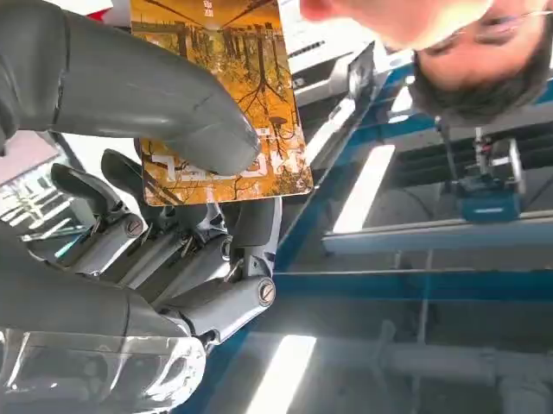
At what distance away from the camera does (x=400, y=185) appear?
3.28 meters

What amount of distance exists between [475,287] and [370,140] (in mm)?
2303

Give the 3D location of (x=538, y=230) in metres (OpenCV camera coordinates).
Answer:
(1.370, 0.125, 2.060)

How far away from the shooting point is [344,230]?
9.011 ft

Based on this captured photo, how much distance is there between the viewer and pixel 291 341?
2.10m

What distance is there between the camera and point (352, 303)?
7.792 ft

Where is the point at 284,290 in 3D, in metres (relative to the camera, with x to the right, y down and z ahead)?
(0.051, 0.579, 2.602)

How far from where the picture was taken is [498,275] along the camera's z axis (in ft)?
6.64

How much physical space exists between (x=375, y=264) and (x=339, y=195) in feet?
3.22

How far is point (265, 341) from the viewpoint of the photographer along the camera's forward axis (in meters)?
2.30

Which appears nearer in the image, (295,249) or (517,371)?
(517,371)

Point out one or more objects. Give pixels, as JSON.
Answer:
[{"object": "card", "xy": [258, 82]}]

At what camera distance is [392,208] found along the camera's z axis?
3058 millimetres

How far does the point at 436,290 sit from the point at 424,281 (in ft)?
0.28

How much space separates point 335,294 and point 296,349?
536 millimetres

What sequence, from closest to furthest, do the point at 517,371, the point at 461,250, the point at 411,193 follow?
the point at 517,371, the point at 461,250, the point at 411,193

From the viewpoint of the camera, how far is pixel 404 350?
1.97 metres

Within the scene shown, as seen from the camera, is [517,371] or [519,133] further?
[519,133]
